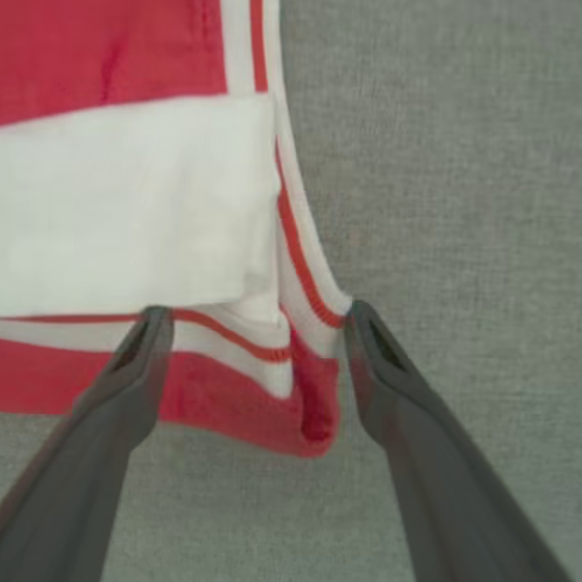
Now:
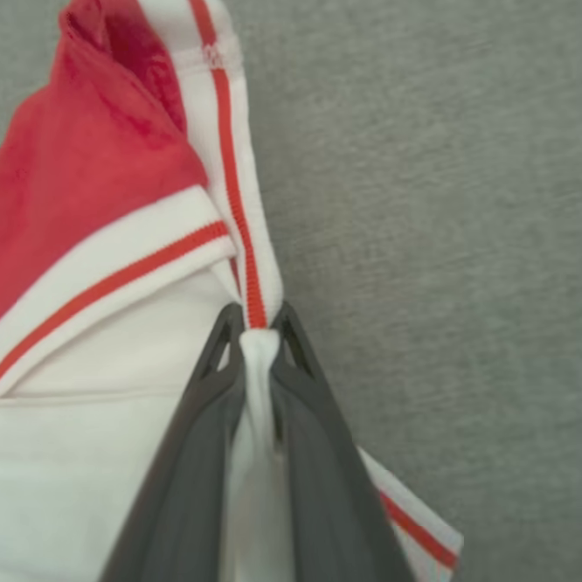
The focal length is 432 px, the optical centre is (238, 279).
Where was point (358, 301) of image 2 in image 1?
[521, 112]
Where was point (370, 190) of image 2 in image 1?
[564, 16]
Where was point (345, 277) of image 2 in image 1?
[517, 86]
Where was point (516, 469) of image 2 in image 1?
out of view
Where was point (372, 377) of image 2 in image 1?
[509, 181]
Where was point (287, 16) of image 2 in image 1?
out of view
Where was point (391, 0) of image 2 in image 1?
out of view
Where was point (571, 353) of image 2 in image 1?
out of view
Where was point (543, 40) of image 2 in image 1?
out of view
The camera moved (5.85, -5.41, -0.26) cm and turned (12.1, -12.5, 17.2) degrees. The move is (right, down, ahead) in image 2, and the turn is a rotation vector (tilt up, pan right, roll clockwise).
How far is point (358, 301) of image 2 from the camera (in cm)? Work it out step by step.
Match in image 1: (521, 112)
Lens distortion: small
Corrected for the turn = (521, 112) rotated by (-12.1, 12.5, -17.2) degrees = (587, 96)
Shift in x = 587 - 358 = 229 px
Pixels from centre = 587 - 238 = 349 px
Depth = (focal length × move right - pixels from centre × move ahead) / shift = (432 × 5.85 - 349 × (-0.26)) / 229 = (2527.2 - (-90.74)) / 229 = 2617.94 / 229 = 11.4 cm
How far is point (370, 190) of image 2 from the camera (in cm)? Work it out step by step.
Match in image 1: (564, 16)
Lens distortion: too large to triangulate
Estimated depth ≈ 11.6 cm
